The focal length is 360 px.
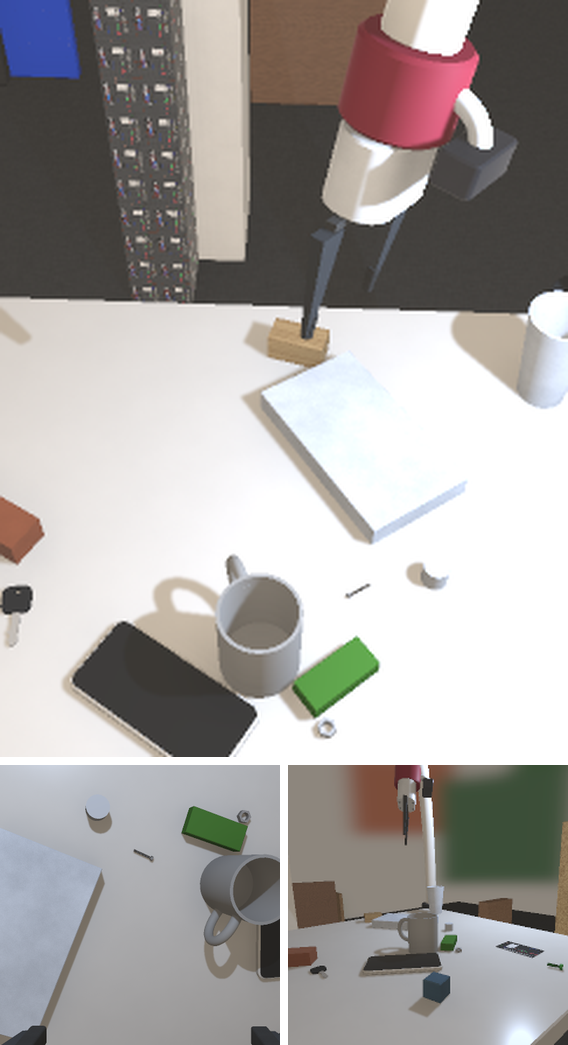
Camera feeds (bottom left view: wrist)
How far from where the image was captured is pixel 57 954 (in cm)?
35.8

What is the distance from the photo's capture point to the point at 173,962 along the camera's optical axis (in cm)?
40.7

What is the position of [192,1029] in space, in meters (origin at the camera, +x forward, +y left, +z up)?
(0.422, -0.061, -0.146)

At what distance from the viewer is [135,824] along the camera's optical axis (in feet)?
1.25

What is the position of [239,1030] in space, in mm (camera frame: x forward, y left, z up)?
(433, -120, -152)

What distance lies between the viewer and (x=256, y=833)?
406 millimetres

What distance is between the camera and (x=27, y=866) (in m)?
0.34

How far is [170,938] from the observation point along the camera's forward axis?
1.322 feet

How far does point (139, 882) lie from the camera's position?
389 mm

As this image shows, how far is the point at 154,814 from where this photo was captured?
382 mm

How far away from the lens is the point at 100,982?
1.295 ft

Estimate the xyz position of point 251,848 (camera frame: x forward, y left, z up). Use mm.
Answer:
(407, -128, 65)
